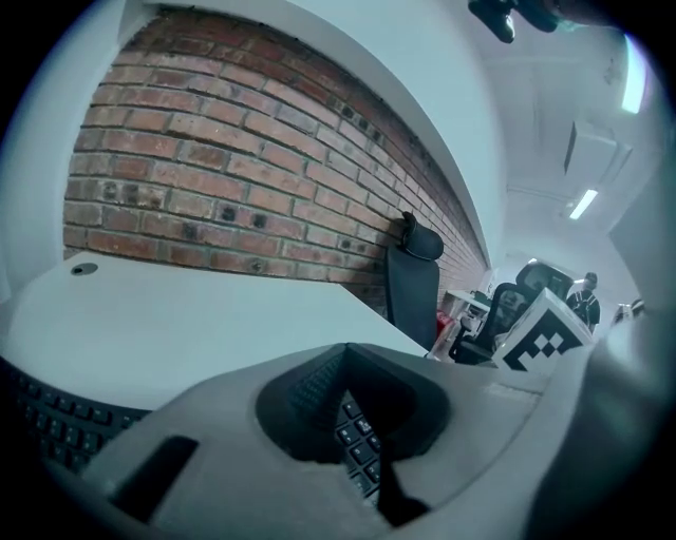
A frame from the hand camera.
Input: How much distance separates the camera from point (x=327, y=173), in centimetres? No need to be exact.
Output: 43 cm
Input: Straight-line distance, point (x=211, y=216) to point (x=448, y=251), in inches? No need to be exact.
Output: 56 in
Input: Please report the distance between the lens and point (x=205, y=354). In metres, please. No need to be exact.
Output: 0.15 m
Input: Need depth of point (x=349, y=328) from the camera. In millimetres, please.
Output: 322 mm
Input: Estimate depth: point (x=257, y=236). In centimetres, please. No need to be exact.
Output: 38 cm
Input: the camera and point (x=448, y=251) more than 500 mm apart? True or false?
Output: true
